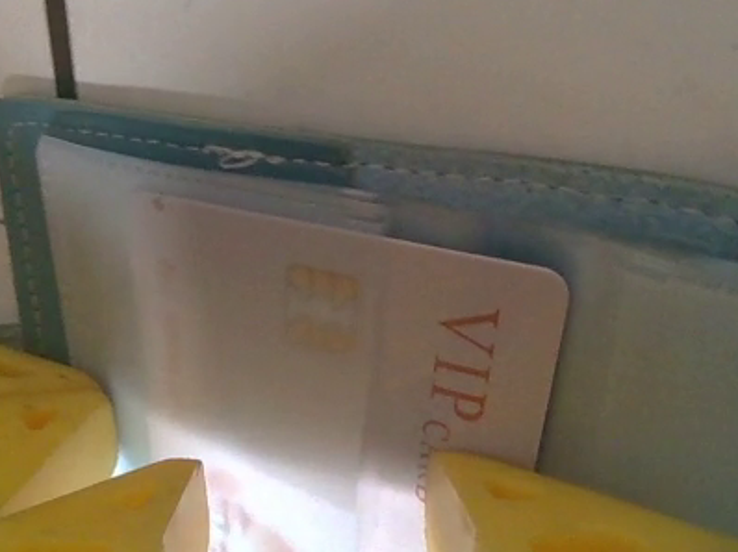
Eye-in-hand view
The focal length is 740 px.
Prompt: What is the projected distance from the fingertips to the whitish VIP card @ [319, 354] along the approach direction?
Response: about 1.0 cm

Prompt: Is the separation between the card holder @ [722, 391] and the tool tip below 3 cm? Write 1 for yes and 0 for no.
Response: 0

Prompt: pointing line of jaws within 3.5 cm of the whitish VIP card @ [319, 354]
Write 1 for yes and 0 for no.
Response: 1

